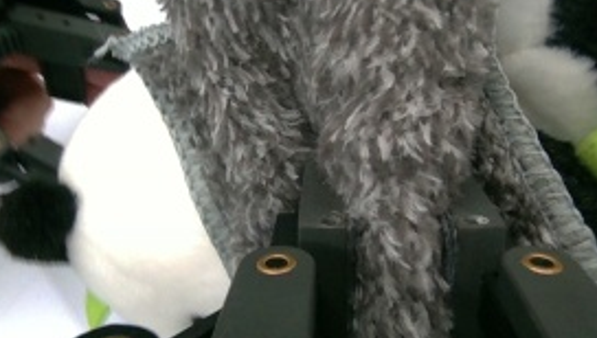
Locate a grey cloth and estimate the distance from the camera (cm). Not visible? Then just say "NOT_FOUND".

[372, 62], 8.2 cm

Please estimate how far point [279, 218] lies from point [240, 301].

It comes to 2.9 cm.

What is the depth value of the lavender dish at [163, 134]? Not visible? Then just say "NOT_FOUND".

NOT_FOUND

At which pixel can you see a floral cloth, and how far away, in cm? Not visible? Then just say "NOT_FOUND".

NOT_FOUND

